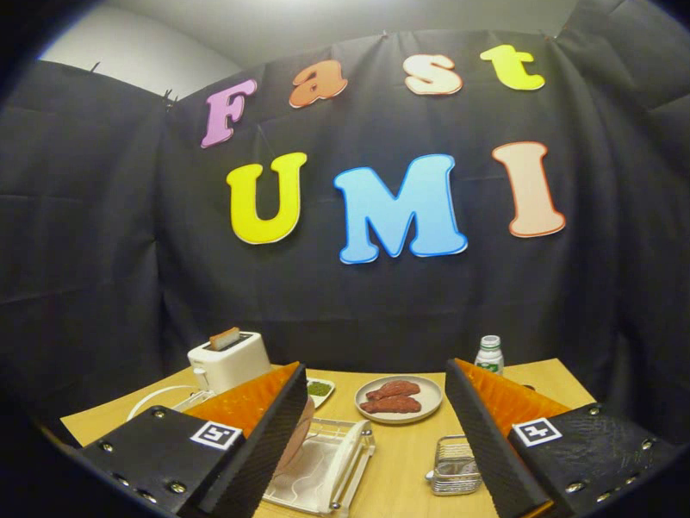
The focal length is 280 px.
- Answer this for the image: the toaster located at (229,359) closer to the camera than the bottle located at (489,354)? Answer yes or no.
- No
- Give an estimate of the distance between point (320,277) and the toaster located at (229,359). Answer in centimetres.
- 36.9 centimetres
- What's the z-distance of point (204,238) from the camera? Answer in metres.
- 0.953 metres
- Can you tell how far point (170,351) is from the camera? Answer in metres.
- 1.067 metres
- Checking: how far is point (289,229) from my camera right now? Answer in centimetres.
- 84.0 centimetres
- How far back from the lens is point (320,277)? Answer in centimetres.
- 81.3 centimetres
